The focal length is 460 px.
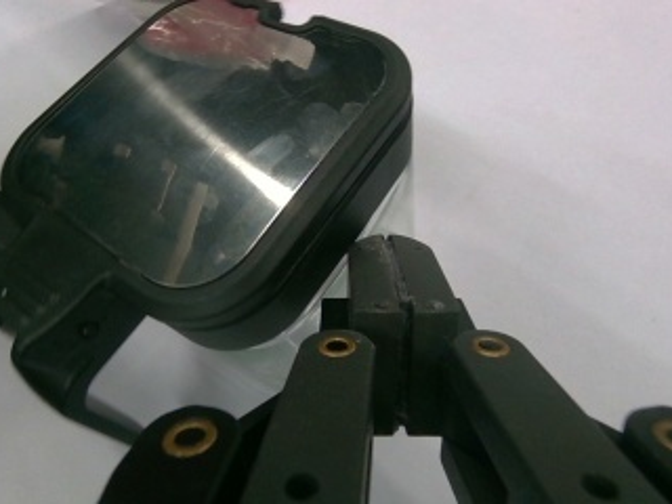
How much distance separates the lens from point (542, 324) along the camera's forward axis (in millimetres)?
149

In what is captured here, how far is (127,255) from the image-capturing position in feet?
0.323

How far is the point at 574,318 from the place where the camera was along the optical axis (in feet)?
0.486

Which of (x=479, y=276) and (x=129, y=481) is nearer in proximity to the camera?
(x=129, y=481)

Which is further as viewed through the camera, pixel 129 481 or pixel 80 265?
pixel 80 265

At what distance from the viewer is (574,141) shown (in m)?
0.180

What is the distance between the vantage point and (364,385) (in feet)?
0.203

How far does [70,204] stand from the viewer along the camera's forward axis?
0.104 metres

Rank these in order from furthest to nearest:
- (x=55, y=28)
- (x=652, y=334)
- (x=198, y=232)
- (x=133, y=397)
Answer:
(x=55, y=28)
(x=133, y=397)
(x=652, y=334)
(x=198, y=232)

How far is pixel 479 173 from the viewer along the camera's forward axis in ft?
0.594

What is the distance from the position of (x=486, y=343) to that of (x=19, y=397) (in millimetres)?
176

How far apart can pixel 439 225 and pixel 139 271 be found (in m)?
0.112

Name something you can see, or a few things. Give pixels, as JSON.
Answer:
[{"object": "dark-lidded clear container", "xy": [211, 171]}]

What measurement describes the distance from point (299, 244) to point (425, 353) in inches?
1.47

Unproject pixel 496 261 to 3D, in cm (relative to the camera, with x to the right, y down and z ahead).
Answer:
(5.8, 0.3, 16.2)

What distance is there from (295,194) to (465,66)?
149 millimetres

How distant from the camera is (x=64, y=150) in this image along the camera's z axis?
0.360 feet

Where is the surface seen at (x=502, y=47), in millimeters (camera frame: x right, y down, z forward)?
(79, -97, 212)
